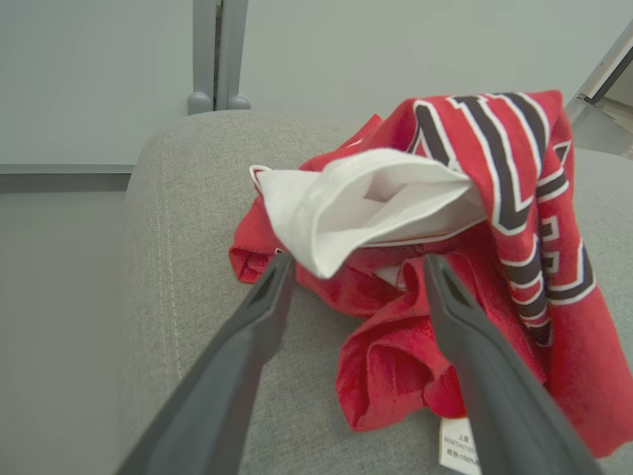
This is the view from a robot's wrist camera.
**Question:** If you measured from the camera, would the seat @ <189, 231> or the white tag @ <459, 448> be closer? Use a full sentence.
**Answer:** Between the seat @ <189, 231> and the white tag @ <459, 448>, the one more in the foreground is the white tag.

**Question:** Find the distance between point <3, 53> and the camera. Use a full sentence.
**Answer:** The distance between the camera and point <3, 53> comes out to 47.6 centimeters.

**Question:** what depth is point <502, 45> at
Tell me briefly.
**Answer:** The distance between the lens and point <502, 45> is 70.3 centimeters.

